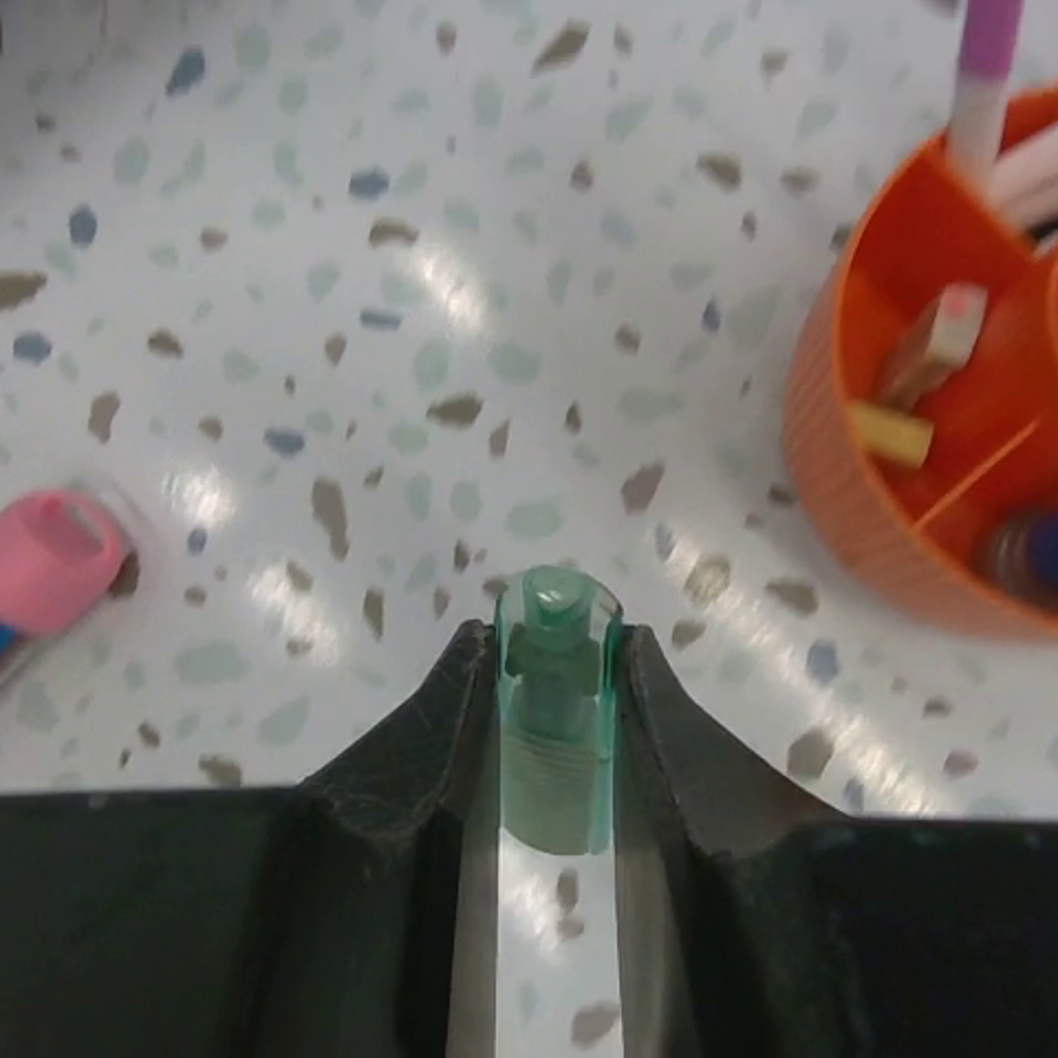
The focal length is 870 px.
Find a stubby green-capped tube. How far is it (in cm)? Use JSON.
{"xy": [556, 618], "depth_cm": 13.3}
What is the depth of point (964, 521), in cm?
27.3
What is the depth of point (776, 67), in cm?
32.6
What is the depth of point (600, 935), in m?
0.053
